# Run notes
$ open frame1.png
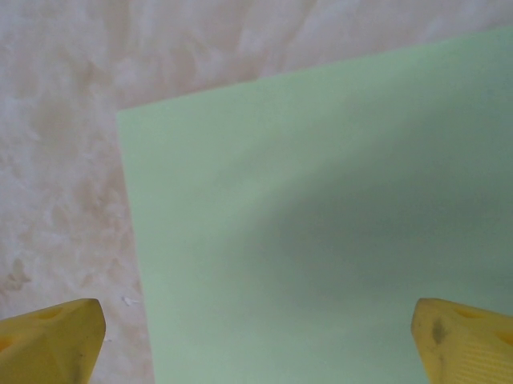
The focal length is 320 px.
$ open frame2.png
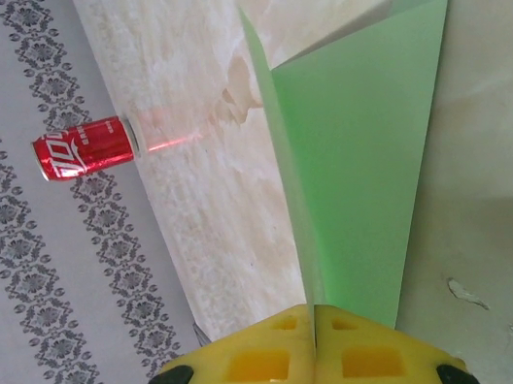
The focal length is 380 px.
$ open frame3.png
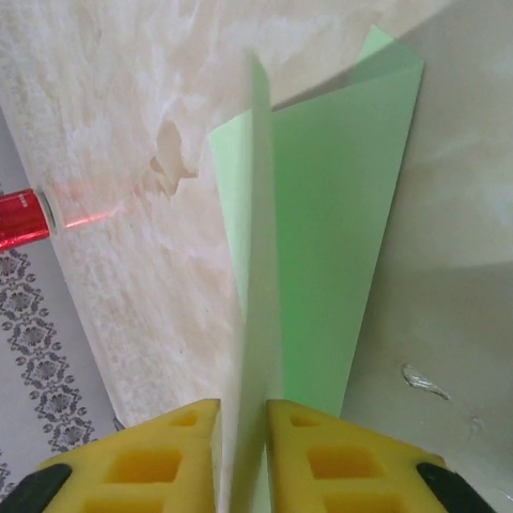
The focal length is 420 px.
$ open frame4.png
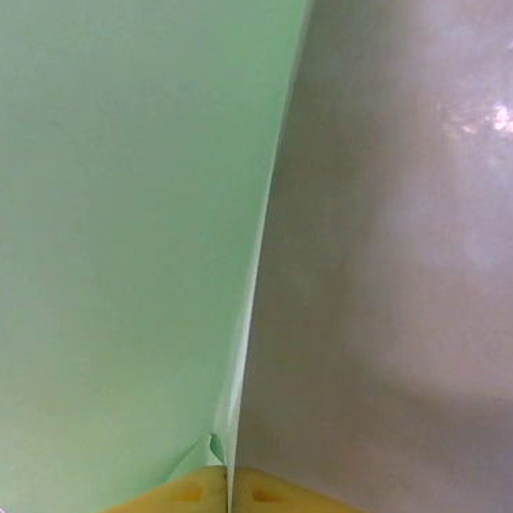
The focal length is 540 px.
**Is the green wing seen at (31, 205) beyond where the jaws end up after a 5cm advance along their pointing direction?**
no

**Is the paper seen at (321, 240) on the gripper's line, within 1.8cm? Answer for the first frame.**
no

